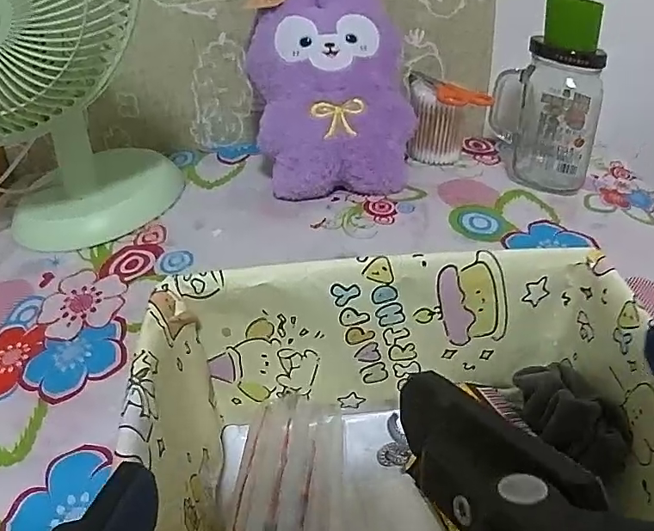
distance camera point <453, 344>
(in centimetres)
23.0 cm.

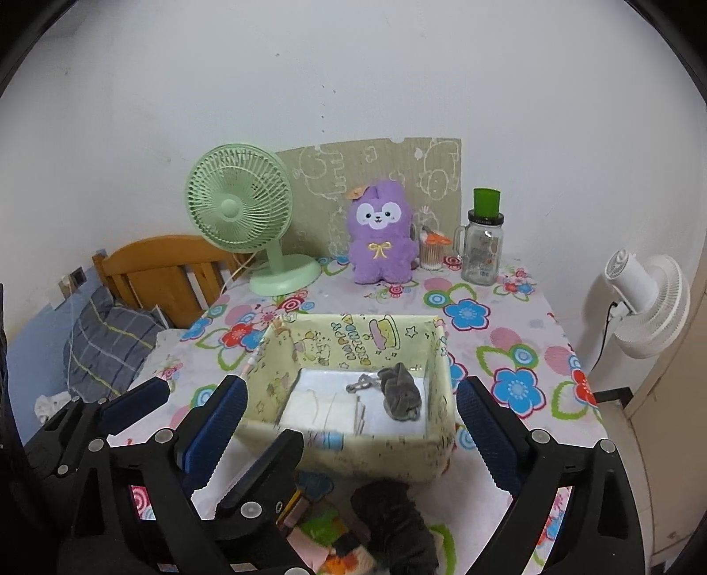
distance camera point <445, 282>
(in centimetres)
52.6 cm.

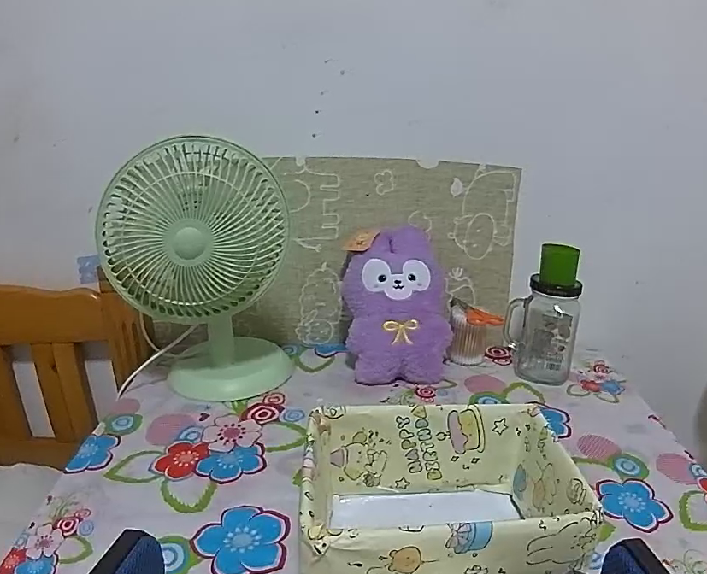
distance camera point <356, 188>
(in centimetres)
75.4 cm.

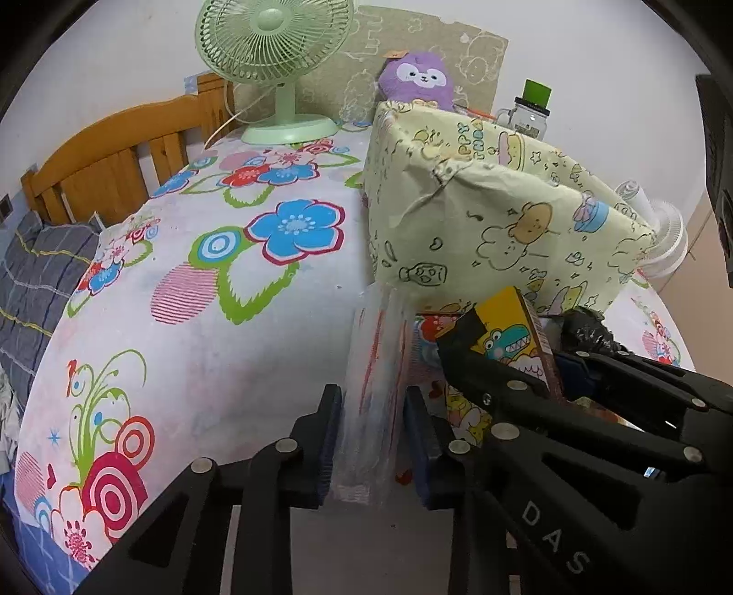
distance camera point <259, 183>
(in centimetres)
26.8 cm.

